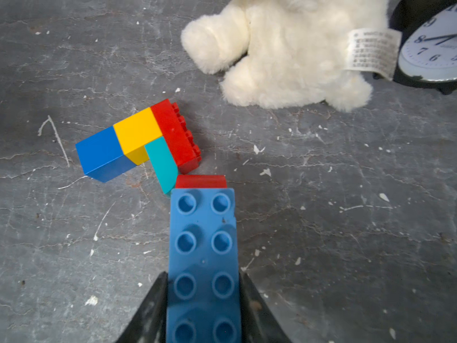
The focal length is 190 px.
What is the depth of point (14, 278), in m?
0.180
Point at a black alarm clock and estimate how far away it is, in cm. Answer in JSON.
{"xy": [434, 50], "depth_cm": 17.6}
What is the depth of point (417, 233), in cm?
17.2
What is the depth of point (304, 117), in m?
0.204
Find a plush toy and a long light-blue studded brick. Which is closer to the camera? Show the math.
Plush toy: pixel (291, 35), depth: about 13.5 cm
Long light-blue studded brick: pixel (203, 311), depth: about 7.8 cm
Comparison: 7.8 < 13.5
Closer to the camera: long light-blue studded brick
